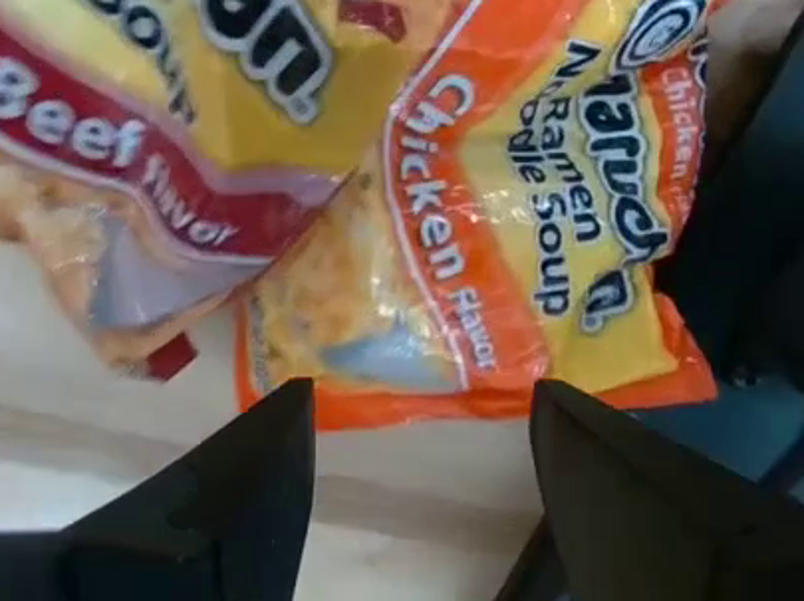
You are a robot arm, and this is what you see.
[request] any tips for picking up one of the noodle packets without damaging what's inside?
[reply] Grip it gently and avoid squeezing hard, since the dry noodles inside can crumble.
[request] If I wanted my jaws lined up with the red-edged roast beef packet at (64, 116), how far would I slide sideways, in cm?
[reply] left by 6.1
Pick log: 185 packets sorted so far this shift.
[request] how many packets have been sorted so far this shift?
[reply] 185 packets
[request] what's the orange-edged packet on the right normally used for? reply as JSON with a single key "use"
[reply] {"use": "making a quick bowl of instant noodle soup"}
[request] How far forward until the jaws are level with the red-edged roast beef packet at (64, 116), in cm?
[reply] 1.4
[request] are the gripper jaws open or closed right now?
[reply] The gripper jaws are open, with a wide gap between them.
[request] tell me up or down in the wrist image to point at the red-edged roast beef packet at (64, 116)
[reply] up
